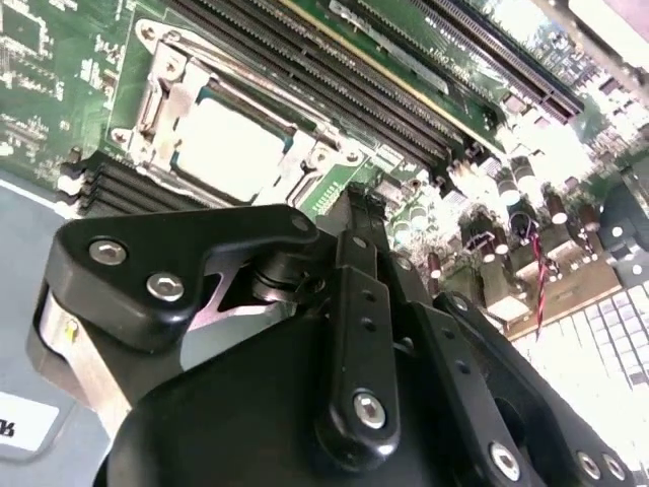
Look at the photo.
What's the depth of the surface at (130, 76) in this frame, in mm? 166
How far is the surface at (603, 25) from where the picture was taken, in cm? 7.0
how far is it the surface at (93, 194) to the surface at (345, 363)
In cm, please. 19.4
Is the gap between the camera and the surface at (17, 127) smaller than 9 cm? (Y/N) N
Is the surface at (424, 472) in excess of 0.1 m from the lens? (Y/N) N
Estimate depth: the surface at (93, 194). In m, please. 0.211
